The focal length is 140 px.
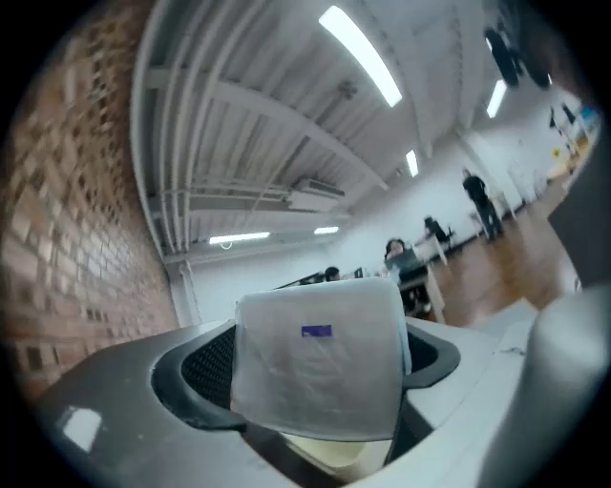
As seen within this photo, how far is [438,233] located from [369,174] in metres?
2.056

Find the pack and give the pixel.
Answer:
(320, 358)

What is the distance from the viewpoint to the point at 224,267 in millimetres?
3085

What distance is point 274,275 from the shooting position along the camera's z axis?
379.5 cm

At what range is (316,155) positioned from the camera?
2102mm

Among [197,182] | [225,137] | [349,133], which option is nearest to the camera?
[225,137]

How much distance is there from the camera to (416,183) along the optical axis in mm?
3120

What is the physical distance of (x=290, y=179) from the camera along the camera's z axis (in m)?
2.389

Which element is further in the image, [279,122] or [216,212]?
[216,212]

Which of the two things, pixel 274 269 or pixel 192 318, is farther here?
pixel 274 269

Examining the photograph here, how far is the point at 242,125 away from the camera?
4.028 ft

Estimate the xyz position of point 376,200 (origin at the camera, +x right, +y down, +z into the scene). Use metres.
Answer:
(1.996, -1.310, 3.892)

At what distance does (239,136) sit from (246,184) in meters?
0.788

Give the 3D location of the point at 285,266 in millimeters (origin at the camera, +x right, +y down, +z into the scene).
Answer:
(-652, 619, 4113)

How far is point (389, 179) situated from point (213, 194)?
167.86 inches

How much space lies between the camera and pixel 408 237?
10.978 ft

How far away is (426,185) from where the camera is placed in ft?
9.694

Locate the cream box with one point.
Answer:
[329,456]

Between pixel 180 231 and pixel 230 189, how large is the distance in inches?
39.16
